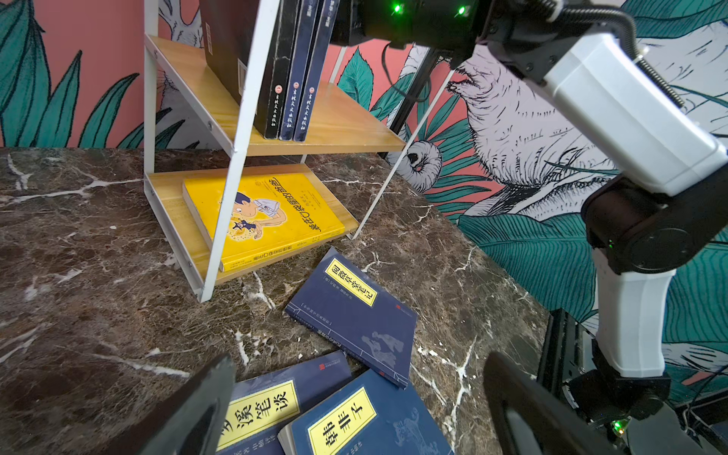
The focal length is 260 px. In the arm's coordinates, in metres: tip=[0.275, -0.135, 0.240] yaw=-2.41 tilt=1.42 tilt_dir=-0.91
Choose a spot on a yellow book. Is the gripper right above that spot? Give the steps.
Yellow book: at (284, 218)
Spot straight below the gripper: below the picture
Error right in the picture: about -0.044 m
Error up in the picture: about 0.284 m
Picture right, in the arm's axes = (cos(yaw), sin(yaw)) = (cos(-2.41), sin(-2.41)) = (-0.744, -0.668)
Picture up, in the arm's axes = (-sin(yaw), cos(yaw)) = (0.668, -0.744)
Move = error right * picture right + error up * picture up = -0.044 * (-0.744, -0.668) + 0.284 * (0.668, -0.744) = (0.222, -0.182) m
New position = tip + move = (0.275, -0.135) + (0.222, -0.182) = (0.497, -0.317) m
Distance to move = sqrt(0.222^2 + (-0.182)^2) = 0.287 m
Lined up (within 0.02 m)? 0.287 >= 0.02, so no
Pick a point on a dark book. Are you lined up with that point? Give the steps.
Dark book: at (339, 304)
Spot straight below the gripper: below the picture
Error right in the picture: about 0.070 m
Error up in the picture: about 0.198 m
Picture right, in the arm's axes = (cos(yaw), sin(yaw)) = (cos(-2.41), sin(-2.41)) = (-0.744, -0.668)
Picture up, in the arm's axes = (-sin(yaw), cos(yaw)) = (0.668, -0.744)
Move = error right * picture right + error up * picture up = 0.070 * (-0.744, -0.668) + 0.198 * (0.668, -0.744) = (0.080, -0.194) m
New position = tip + move = (0.275, -0.135) + (0.080, -0.194) = (0.355, -0.329) m
Distance to move = sqrt(0.080^2 + (-0.194)^2) = 0.210 m
Lined up (within 0.02 m)? 0.210 >= 0.02, so no
